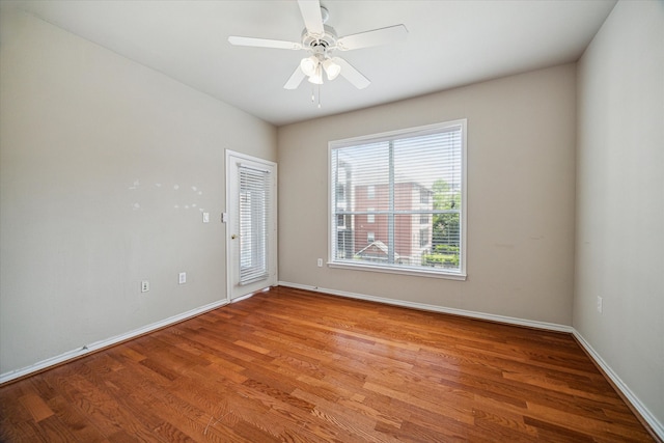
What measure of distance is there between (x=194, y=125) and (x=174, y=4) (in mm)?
1366

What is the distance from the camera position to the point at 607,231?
6.28 ft

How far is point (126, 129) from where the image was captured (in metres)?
2.42

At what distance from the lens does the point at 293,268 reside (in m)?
4.20

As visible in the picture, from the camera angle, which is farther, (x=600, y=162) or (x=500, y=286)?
(x=500, y=286)

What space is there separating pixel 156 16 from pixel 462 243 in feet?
11.8

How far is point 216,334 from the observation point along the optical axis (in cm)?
255

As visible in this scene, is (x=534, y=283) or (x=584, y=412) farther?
(x=534, y=283)

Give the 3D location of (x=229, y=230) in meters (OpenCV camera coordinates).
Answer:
(-1.42, 0.13, 3.48)

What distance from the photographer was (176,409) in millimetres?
1564

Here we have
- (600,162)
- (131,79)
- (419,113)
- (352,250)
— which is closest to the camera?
(600,162)

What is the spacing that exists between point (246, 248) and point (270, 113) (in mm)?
2049

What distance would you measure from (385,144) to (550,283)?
2.46m

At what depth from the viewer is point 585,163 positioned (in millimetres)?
2258

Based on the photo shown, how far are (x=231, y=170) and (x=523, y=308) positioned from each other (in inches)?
153

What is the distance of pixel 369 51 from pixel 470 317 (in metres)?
3.03

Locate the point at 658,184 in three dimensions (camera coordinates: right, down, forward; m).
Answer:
(1.84, -0.21, 1.41)

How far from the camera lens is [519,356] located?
83.0 inches

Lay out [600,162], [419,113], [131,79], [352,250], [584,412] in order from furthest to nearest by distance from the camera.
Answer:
[352,250], [419,113], [131,79], [600,162], [584,412]

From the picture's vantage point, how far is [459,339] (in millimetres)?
2412

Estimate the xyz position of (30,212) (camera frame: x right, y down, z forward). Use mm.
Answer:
(-2278, -71, 1893)

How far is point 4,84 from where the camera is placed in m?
1.79

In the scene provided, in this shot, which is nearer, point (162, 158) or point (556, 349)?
point (556, 349)
